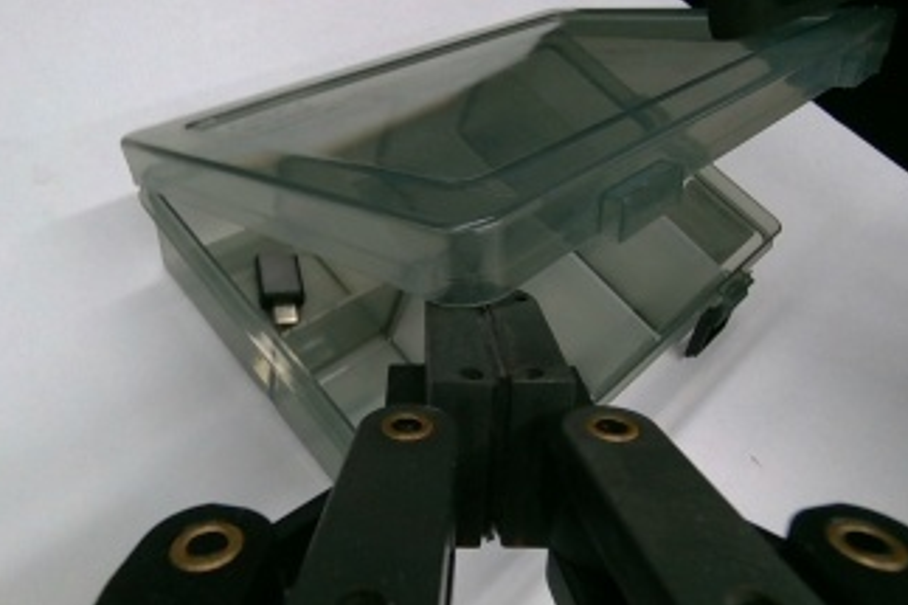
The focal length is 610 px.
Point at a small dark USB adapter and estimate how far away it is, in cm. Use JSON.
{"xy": [276, 265], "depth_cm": 20.4}
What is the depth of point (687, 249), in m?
0.220
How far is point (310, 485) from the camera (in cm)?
17.8
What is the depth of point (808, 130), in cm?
38.4
